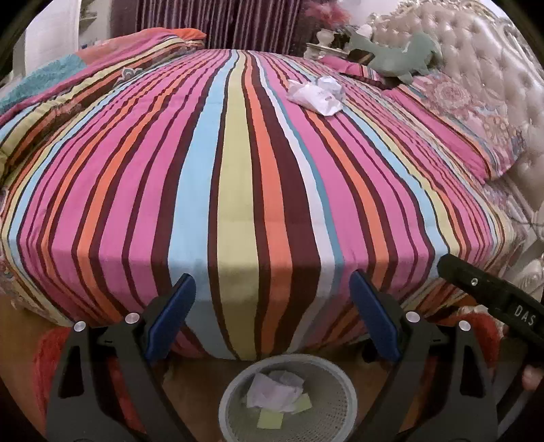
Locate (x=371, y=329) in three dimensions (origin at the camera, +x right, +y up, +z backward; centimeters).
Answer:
(4.6, -4.9, -7.9)

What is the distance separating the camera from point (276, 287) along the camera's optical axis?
15.4cm

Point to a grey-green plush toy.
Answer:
[398, 54]

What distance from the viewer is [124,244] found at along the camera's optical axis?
13.3 cm

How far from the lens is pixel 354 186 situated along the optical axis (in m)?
0.205

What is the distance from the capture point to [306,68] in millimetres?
740

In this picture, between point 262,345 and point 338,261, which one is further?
point 262,345

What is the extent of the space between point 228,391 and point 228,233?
0.944ft

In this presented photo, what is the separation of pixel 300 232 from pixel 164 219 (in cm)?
10.9

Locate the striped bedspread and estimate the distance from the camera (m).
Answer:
(238, 170), 0.190 m

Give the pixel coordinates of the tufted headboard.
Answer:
(476,68)

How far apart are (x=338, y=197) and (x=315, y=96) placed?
0.739 ft

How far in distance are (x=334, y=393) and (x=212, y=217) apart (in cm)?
41.9

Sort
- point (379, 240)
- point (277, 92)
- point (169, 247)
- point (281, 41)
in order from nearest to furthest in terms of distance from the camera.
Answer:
1. point (169, 247)
2. point (379, 240)
3. point (277, 92)
4. point (281, 41)

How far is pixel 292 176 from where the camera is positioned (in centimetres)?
19.6

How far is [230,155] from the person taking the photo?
202 mm

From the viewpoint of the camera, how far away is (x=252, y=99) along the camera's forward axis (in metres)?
0.324

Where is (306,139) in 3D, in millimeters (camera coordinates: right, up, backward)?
(44, 105, -252)

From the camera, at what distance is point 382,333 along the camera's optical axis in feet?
0.225

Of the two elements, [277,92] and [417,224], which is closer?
[417,224]
